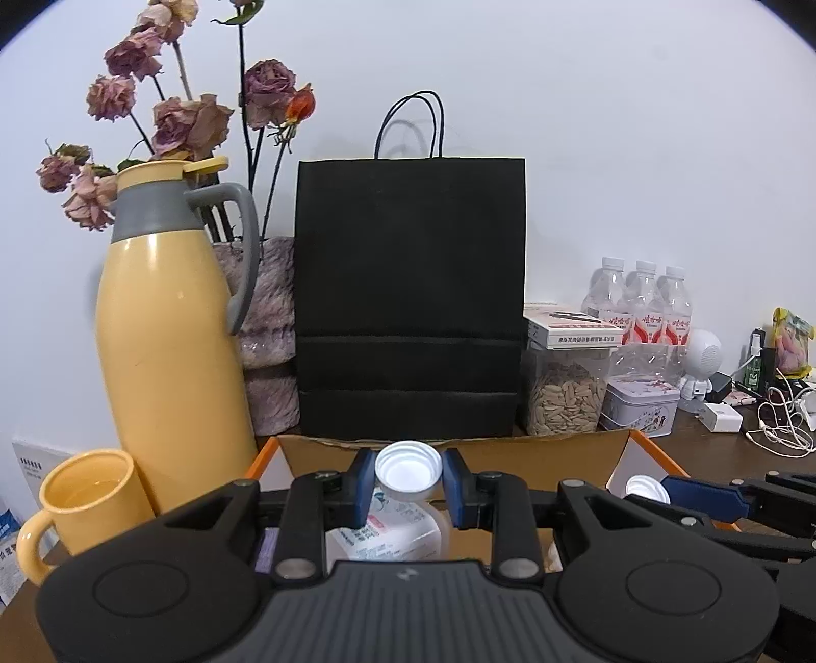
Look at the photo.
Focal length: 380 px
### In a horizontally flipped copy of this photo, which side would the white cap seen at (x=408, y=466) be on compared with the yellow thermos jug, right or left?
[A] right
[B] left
B

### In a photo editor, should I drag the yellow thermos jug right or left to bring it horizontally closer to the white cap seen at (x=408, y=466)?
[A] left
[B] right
B

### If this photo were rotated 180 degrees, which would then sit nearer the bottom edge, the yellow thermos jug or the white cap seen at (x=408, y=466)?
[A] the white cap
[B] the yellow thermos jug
B

